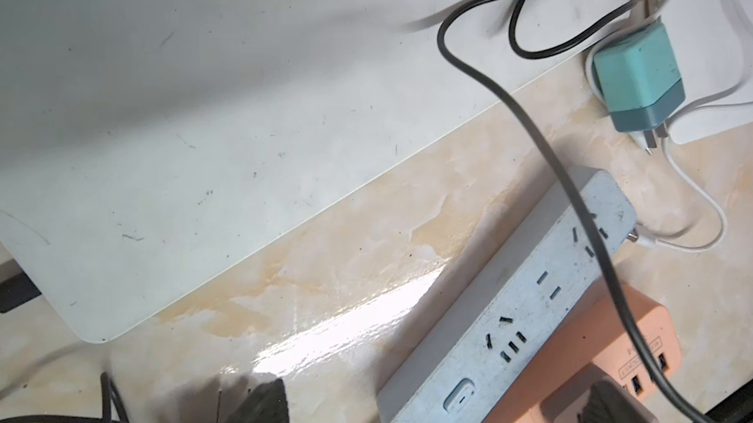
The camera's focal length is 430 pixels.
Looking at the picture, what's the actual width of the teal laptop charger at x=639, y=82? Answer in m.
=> approx. 0.043 m
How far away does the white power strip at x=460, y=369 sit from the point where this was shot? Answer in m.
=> approx. 0.218 m
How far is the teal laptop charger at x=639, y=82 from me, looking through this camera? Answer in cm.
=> approx. 22.7 cm
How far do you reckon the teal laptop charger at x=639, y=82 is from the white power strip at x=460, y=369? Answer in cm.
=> approx. 16.8 cm
